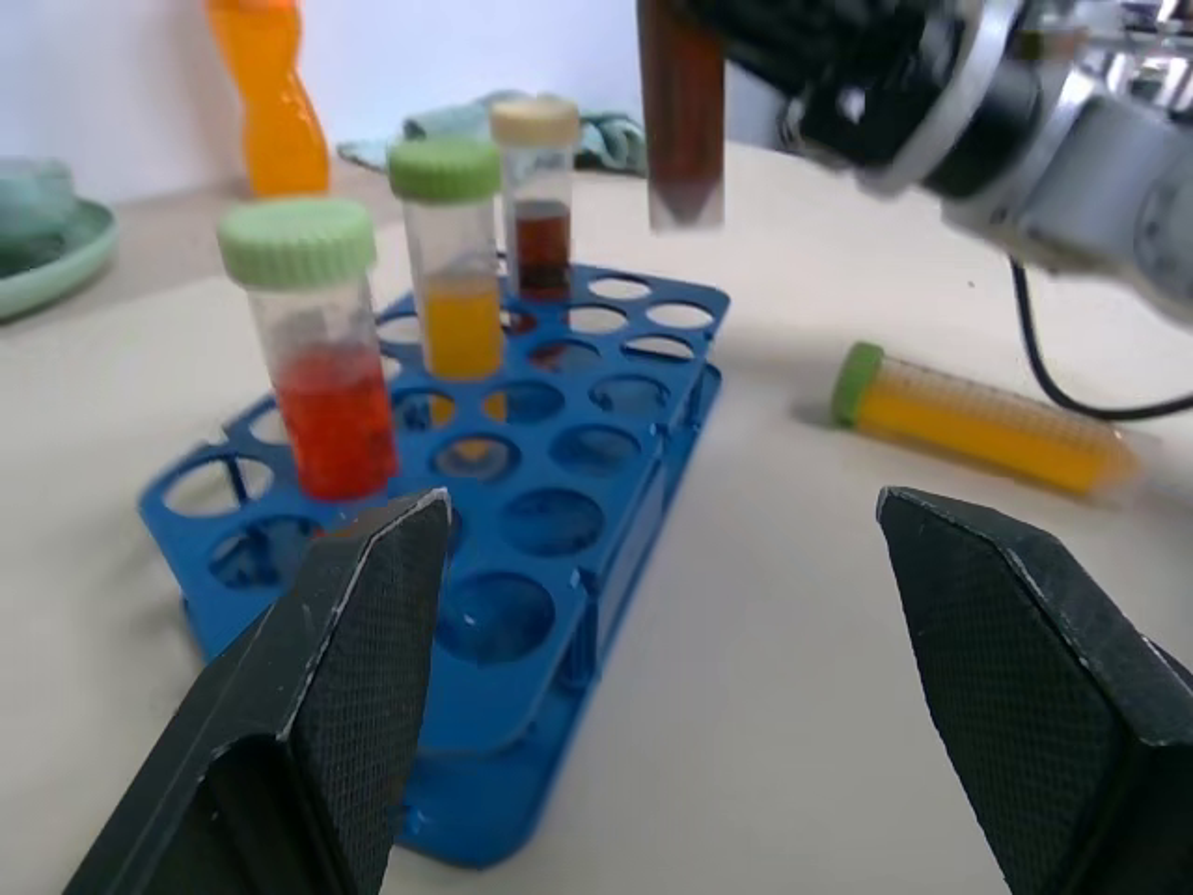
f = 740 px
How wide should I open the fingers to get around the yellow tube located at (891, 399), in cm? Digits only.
3.0

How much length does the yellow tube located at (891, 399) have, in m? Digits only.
0.118

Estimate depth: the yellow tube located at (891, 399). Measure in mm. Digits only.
297

